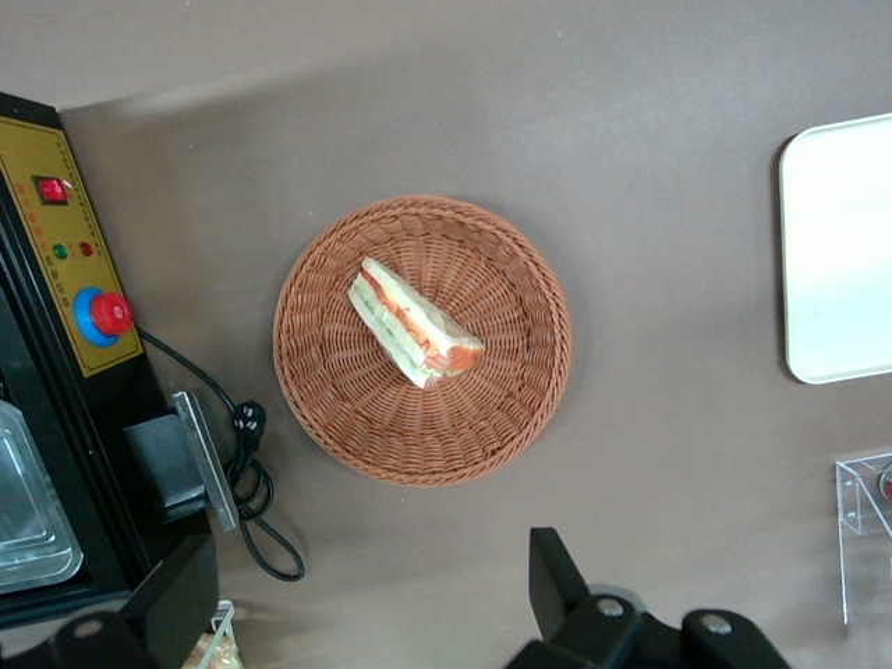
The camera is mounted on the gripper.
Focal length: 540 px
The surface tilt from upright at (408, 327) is 48°.
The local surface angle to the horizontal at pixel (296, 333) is 59°.
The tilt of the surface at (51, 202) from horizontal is 86°.
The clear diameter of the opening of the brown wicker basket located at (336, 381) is 11 inches.
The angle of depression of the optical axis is 78°.
